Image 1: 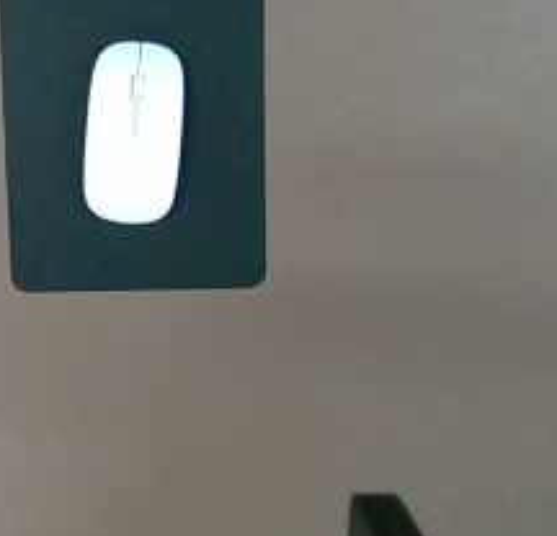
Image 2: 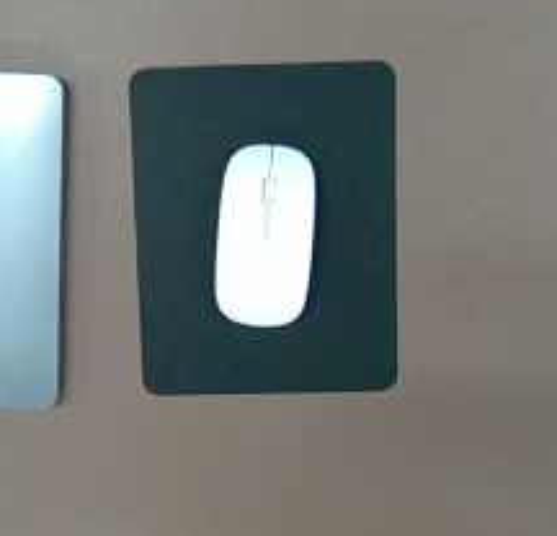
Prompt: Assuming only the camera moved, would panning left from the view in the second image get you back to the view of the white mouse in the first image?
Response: No.

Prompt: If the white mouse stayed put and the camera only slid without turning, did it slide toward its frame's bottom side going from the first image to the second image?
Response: No.

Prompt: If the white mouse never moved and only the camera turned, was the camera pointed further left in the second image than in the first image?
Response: Yes.

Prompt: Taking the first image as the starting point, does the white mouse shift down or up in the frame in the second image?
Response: Down.

